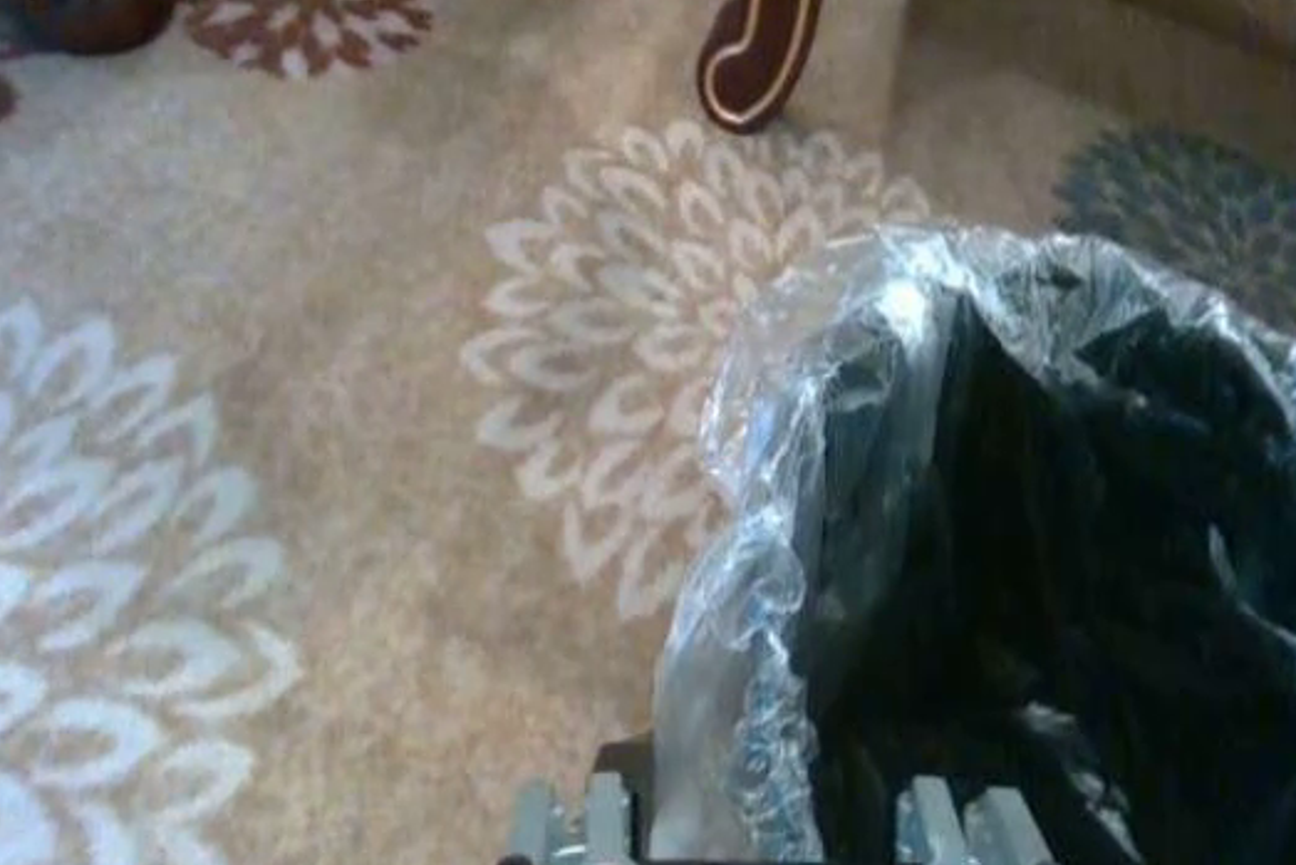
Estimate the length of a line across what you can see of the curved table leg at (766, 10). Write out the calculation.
True size ≈ 7.2 cm
Edges: (733, 0), (816, 26)
Size in the image = sqrt((816 - 733)^2 + (26 - 0)^2) = 87 px
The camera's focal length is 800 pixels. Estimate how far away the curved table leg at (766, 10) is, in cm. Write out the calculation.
Depth = focal length * true size / size in the image = 800 * 7.2 / 87 = 66.2 cm
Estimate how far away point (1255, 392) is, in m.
0.23
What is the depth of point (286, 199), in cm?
60.4
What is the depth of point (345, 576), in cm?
46.7
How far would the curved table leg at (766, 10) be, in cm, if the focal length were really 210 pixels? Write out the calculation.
Depth = focal length * true size / size in the image = 210 * 7.2 / 87 = 17.4 cm
